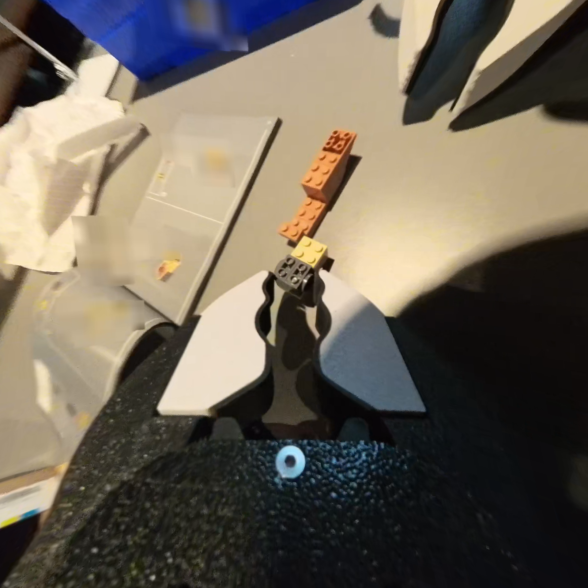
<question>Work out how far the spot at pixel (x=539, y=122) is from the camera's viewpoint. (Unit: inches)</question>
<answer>4.8 inches or so.</answer>
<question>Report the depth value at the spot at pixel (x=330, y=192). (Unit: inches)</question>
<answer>Roughly 6.1 inches.</answer>
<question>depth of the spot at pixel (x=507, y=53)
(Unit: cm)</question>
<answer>Close to 10.7 centimeters.</answer>
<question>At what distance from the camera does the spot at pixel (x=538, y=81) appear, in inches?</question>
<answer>Looks like 5.0 inches.</answer>
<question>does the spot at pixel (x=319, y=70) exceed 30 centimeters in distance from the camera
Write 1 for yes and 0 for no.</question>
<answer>0</answer>
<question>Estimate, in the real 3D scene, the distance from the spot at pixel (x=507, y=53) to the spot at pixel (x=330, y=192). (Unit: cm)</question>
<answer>Around 9.4 centimeters.</answer>
